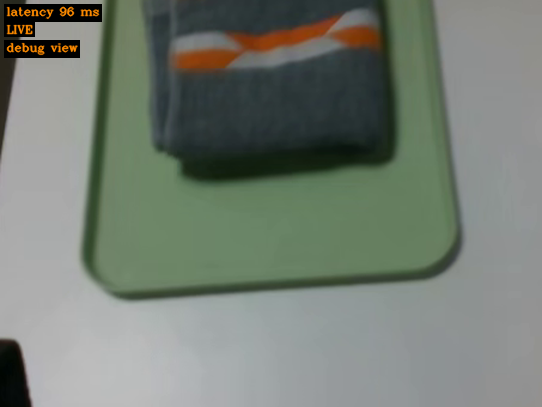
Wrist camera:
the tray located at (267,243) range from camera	510mm
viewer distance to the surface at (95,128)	561mm
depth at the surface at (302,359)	477mm
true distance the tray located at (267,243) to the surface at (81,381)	153mm
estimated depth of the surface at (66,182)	552mm
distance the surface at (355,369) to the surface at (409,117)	189mm
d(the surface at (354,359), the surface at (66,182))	251mm
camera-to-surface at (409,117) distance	536mm
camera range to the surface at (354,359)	472mm
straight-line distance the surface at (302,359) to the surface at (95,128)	238mm
